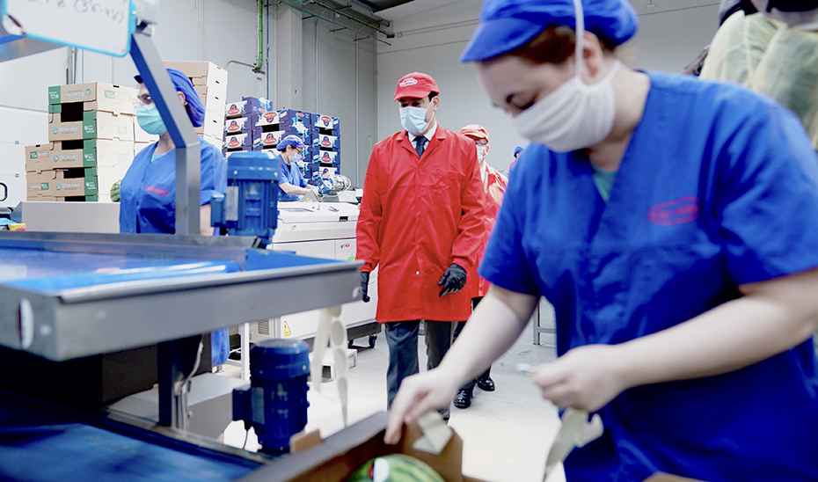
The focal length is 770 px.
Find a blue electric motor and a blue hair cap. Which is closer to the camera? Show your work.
Blue electric motor: pixel (275, 392), depth ≈ 194.8 cm
Blue hair cap: pixel (189, 96), depth ≈ 293.2 cm
Comparison: 194.8 < 293.2
Closer to the camera: blue electric motor
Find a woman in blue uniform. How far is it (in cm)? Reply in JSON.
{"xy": [162, 179], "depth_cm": 286.1}
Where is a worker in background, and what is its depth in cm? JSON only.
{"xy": [419, 230], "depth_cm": 337.5}
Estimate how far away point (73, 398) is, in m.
2.159
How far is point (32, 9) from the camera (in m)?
1.783
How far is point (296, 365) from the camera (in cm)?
194.3
